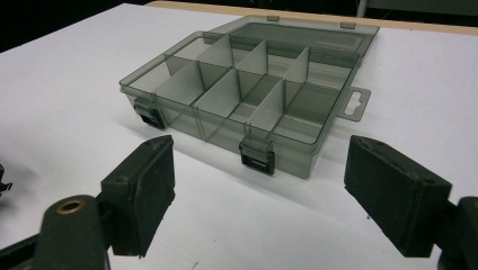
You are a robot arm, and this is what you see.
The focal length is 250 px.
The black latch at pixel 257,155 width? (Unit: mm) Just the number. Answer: 26
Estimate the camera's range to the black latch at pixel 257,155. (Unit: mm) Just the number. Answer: 177
